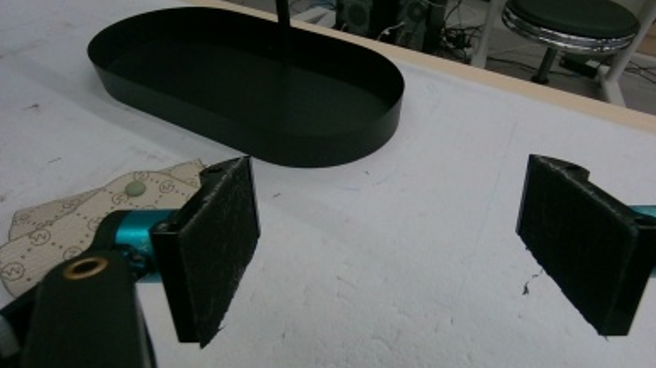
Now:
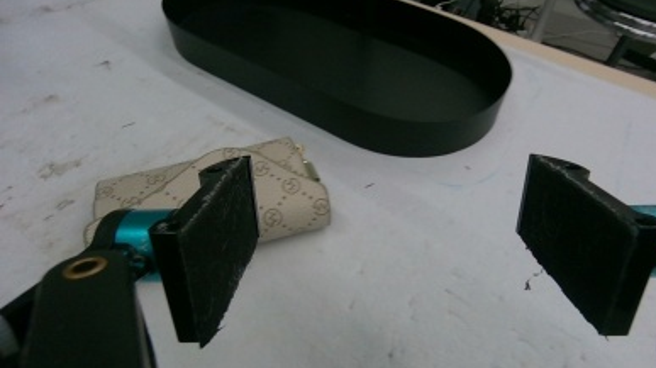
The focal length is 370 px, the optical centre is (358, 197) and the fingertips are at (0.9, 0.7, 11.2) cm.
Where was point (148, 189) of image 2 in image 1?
[62, 212]
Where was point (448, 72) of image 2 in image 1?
[356, 90]
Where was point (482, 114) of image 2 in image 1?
[378, 123]
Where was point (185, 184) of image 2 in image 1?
[95, 205]
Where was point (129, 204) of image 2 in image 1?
[43, 226]
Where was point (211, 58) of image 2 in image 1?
[137, 96]
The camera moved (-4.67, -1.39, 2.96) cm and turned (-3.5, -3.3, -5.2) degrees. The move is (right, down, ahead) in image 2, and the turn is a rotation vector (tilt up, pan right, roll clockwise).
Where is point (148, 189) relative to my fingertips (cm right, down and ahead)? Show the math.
In image 1: (62, 212)
Lens distortion: small
Corrected for the turn = (62, 212) rotated by (3.5, 3.3, 5.2) degrees = (96, 164)
Parallax in x = 96 - 148 = -52 px
Pixels from centre = 96 - 358 = -262 px
Depth = (focal length · move right - pixels from centre · move ahead) / parallax = (370 · (-4.67) - (-262) · 2.96) / (-52) = (-1727.9 - (-775.52)) / (-52) = -952.38 / (-52) = 18.3 cm
Right of the camera = (x - centre x) · depth / focal length = (148 - 358) · 18.3 / 370 = -10.4 cm
Down from the camera = (y - centre y) · depth / focal length = (189 - 197) · 18.3 / 370 = -0.4 cm
Offset = (right, down, depth) - fingertips = (-10.4, -0.4, 18.3) - (0.9, 0.7, 11.2) = (-11.3, -1.1, 7.1) cm
Would closing now pinch that exact spot? no
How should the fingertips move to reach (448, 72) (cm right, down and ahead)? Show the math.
In image 1: (356, 90)
Lens distortion: small
Corrected for the turn = (356, 90) rotated by (3.5, 3.3, 5.2) degrees = (388, 66)
Parallax in x = 388 - 448 = -60 px
Pixels from centre = 388 - 358 = 30 px
Depth = (focal length · move right - pixels from centre · move ahead) / parallax = (370 · (-4.67) - 30 · 2.96) / (-60) = (-1727.9 - 88.8) / (-60) = -1816.7 / (-60) = 30.3 cm
Right of the camera ≈ 7.4 cm
Down from the camera ≈ -10.4 cm
Offset = (right, down, depth) - fingertips = (7.4, -10.4, 30.3) - (0.9, 0.7, 11.2) = (6.5, -11.1, 19.1) cm
Would closing now pinch that exact spot? no
